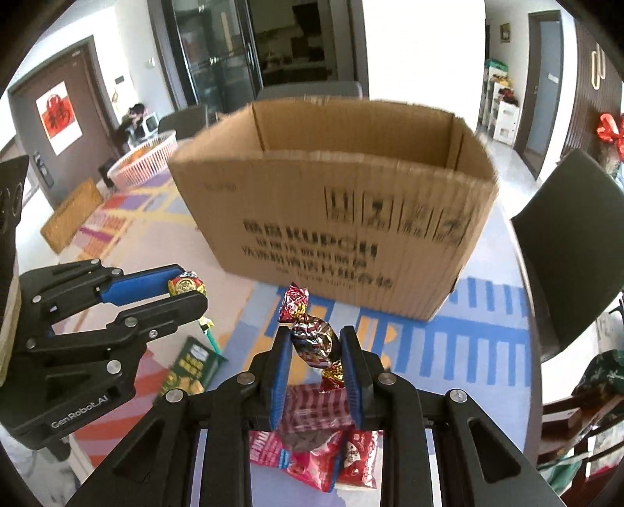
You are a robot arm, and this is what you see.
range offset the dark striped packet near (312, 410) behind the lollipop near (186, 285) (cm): 3.6
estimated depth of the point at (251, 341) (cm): 21.7
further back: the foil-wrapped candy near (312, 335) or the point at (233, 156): point at (233, 156)
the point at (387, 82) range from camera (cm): 93.0
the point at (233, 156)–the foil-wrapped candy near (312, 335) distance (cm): 11.5
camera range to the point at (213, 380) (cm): 19.4
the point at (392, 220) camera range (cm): 12.7
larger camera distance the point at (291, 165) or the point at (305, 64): point at (305, 64)
